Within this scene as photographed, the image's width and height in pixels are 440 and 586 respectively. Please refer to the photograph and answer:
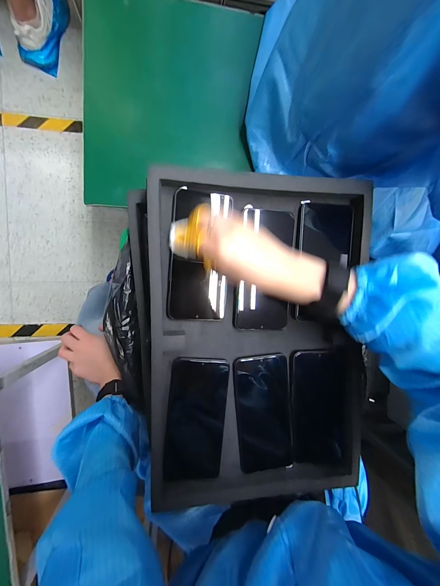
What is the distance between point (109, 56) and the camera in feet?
1.432

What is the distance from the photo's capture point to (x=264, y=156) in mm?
462

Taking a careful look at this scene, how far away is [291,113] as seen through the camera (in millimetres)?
381

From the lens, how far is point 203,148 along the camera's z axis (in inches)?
19.71

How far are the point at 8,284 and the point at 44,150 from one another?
511 mm

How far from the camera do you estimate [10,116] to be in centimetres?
84.5

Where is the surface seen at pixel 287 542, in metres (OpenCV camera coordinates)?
(0.070, 0.259, 0.247)

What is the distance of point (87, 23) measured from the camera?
1.386ft

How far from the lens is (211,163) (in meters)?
0.504

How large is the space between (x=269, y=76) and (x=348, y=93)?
0.162m

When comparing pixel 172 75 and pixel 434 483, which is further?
pixel 172 75

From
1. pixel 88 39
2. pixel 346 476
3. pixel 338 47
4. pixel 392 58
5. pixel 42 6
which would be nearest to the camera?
pixel 392 58

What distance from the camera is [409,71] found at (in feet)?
0.785

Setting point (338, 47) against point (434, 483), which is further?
point (338, 47)

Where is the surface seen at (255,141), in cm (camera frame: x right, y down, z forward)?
(6.8, -29.2, 45.9)

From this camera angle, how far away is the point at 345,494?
415 millimetres

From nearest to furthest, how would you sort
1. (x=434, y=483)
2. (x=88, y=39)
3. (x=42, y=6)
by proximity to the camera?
(x=434, y=483) → (x=88, y=39) → (x=42, y=6)

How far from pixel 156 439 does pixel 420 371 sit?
302 mm

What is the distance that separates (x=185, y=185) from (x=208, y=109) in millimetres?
315

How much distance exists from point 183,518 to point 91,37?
0.841 metres

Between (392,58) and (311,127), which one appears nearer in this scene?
(392,58)

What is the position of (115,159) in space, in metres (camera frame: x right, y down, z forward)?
(-0.204, -0.259, 0.462)

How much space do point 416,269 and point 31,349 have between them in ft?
3.351
